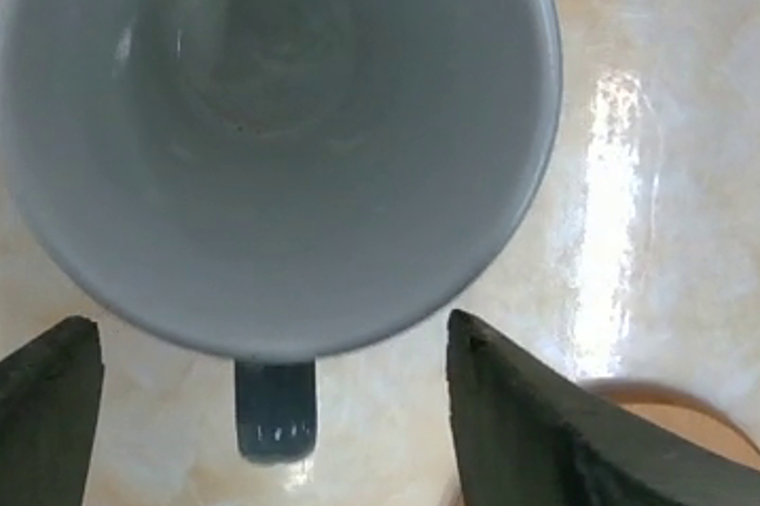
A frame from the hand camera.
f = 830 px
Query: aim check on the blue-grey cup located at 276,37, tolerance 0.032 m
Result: Yes.
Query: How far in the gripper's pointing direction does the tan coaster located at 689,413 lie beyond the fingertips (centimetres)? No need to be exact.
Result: 2 cm.
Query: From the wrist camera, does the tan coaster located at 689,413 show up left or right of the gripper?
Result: Right.
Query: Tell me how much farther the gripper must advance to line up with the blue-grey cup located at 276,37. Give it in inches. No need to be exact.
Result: 3 in.
